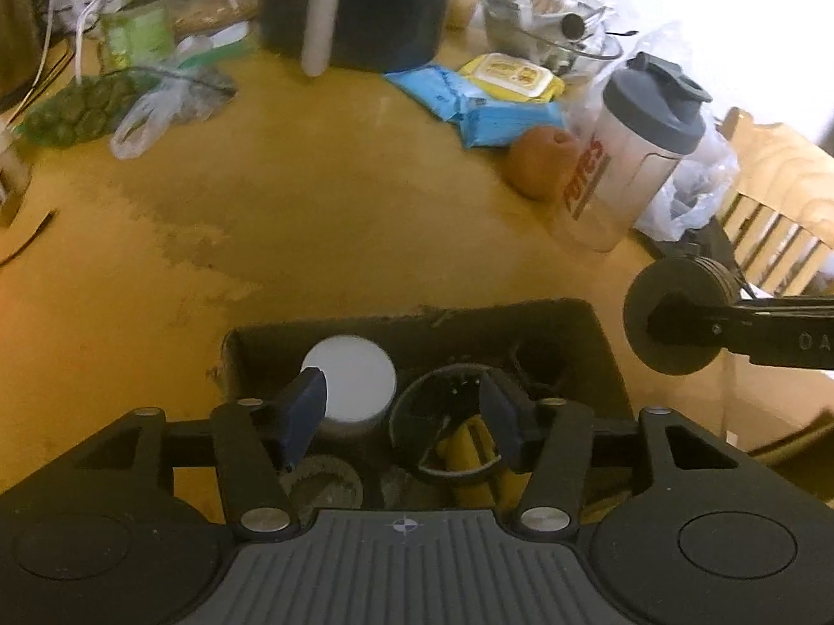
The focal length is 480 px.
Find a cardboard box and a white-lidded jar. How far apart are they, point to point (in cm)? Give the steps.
Cardboard box: pixel (591, 350), depth ≈ 29.6 cm
White-lidded jar: pixel (350, 379), depth ≈ 25.3 cm
Difference across the image ≈ 15.5 cm
Depth difference = 29.6 - 25.3 = 4.3 cm
Straight-line distance = sqrt(difference across the image^2 + depth difference^2) = sqrt(15.5^2 + 4.3^2) = 16.1 cm
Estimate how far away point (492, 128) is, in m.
0.500
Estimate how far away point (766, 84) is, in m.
0.725
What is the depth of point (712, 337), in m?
0.163
